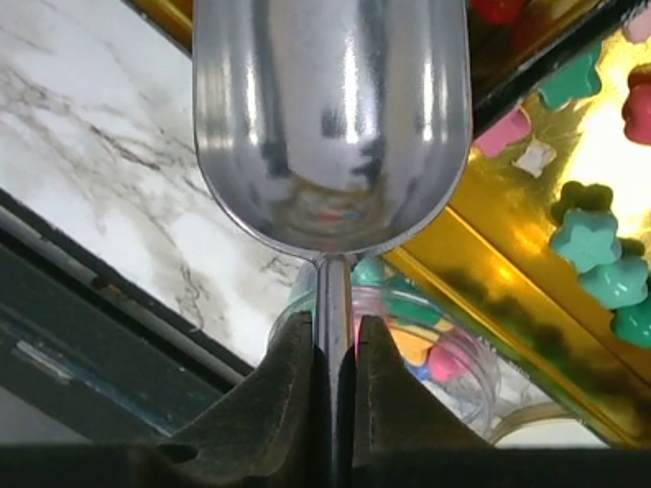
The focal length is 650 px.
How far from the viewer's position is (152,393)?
37.8 cm

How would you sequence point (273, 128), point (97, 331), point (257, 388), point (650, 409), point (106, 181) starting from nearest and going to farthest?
point (257, 388)
point (273, 128)
point (650, 409)
point (106, 181)
point (97, 331)

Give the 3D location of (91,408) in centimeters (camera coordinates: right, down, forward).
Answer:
(-14.2, 10.0, 40.3)

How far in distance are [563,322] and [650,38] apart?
10.8cm

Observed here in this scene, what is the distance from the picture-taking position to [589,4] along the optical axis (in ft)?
0.422

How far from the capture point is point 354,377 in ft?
0.338

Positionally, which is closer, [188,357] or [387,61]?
[387,61]

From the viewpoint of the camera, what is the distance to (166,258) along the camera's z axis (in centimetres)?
29.8

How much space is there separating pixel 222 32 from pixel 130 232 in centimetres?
18.7

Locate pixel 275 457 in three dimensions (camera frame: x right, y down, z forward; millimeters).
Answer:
(-5, 23, 70)

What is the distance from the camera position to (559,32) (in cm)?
13.2

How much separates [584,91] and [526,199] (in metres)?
0.053

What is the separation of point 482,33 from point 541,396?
0.184 metres

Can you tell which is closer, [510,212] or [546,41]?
[546,41]

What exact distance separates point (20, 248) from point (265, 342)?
13.2cm

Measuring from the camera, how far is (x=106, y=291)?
33.2 centimetres

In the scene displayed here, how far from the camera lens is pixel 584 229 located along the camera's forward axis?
20.3cm

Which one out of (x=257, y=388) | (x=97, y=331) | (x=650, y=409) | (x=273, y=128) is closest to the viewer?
(x=257, y=388)

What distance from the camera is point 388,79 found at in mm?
116

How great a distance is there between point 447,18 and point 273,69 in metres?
0.033

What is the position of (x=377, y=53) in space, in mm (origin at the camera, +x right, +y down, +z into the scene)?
(9, -34, 115)

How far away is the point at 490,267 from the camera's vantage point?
0.224 meters

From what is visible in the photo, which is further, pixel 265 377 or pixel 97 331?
pixel 97 331
